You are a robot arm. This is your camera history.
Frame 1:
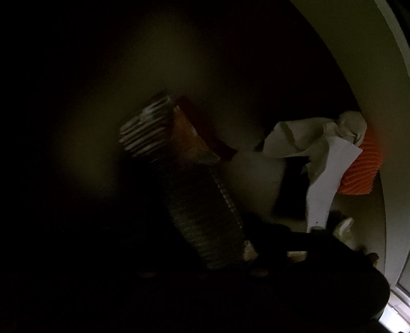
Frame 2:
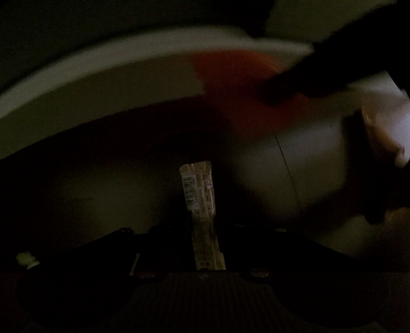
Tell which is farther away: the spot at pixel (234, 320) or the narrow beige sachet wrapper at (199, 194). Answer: The narrow beige sachet wrapper at (199, 194).
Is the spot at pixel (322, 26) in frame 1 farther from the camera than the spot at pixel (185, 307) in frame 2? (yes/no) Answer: Yes.
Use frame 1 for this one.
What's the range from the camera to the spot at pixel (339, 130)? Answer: 0.172 m.
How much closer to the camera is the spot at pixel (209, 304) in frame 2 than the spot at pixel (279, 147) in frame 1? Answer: 0.123 m.
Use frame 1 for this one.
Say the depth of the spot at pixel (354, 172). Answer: 0.196 m.
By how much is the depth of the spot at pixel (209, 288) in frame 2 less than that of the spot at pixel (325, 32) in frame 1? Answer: 0.090 m.
